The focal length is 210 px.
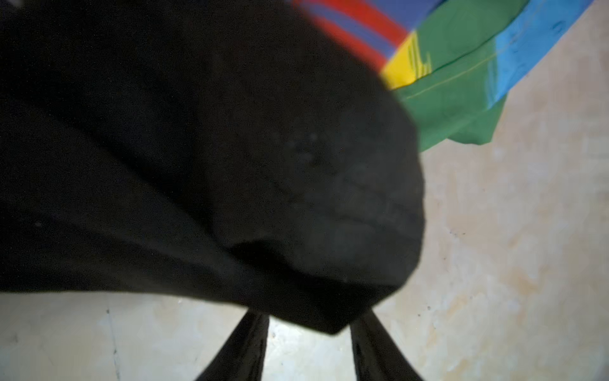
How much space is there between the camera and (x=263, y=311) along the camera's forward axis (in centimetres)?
6.7

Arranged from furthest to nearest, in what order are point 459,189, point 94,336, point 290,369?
point 459,189 > point 290,369 > point 94,336

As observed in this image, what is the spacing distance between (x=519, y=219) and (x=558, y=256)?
0.08 m

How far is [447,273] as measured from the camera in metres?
0.19

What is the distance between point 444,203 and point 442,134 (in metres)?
0.10

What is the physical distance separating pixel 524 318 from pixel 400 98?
0.890 feet

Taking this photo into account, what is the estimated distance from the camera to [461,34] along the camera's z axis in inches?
3.30

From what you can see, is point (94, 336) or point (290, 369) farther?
point (290, 369)

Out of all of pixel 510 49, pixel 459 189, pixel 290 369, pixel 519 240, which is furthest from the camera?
pixel 519 240

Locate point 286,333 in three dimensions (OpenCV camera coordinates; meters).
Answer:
(-0.015, 0.091, 0.144)

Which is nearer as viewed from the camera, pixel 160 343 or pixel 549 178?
pixel 160 343

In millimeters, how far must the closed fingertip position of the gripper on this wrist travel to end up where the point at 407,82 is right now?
104

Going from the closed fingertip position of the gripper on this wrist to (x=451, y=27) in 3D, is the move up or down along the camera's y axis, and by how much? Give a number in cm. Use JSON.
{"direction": "up", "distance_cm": 10.9}

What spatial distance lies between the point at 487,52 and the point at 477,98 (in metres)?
0.02

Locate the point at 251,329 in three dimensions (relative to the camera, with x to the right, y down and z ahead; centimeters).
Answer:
(-2.0, 4.6, 7.4)

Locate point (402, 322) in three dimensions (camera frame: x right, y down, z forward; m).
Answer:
(0.076, 0.101, 0.172)

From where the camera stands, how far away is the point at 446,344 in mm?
186

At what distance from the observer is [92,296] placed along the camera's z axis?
0.369ft

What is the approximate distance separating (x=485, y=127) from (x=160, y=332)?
0.21 metres

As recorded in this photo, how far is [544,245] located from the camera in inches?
9.07

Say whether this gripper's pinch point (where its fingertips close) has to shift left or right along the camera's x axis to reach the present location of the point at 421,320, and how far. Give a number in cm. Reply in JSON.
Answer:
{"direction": "right", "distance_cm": 9.5}

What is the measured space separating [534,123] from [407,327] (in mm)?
240

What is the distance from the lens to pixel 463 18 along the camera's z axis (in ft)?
0.27

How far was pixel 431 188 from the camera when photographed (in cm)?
18.2

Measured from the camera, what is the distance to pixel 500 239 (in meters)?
0.21

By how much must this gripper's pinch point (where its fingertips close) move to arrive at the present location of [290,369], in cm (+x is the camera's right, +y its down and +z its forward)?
(-1.1, 6.3, 5.0)

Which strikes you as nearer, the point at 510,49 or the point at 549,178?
the point at 510,49
